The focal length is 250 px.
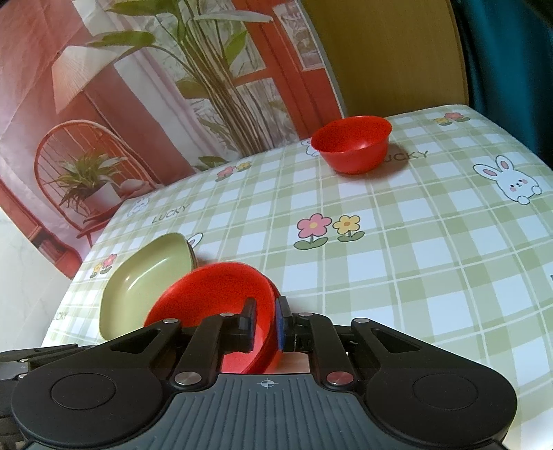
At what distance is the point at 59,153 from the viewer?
1.772ft

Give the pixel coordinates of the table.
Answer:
(415,263)

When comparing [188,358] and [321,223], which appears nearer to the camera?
[188,358]

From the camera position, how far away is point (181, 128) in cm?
53.7

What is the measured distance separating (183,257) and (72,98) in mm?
531

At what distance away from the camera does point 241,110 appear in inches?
19.54

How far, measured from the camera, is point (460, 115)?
1.089ft

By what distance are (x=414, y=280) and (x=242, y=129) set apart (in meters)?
0.476

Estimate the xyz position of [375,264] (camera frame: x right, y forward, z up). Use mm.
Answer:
(104, 226, -19)

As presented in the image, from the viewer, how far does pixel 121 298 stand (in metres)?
0.313

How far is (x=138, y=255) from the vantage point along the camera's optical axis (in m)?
0.333

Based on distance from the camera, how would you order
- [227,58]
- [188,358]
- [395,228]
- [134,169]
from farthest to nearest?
[134,169] > [227,58] > [395,228] > [188,358]

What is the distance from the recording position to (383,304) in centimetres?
19.5

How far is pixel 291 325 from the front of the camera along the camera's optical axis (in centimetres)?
9.9

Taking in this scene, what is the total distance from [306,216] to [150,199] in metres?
0.434

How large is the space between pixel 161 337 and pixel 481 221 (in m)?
0.287

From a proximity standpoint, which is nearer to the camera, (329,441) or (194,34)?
(329,441)

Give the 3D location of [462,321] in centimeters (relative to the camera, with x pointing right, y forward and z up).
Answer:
(15.5, 15.2, -6.0)
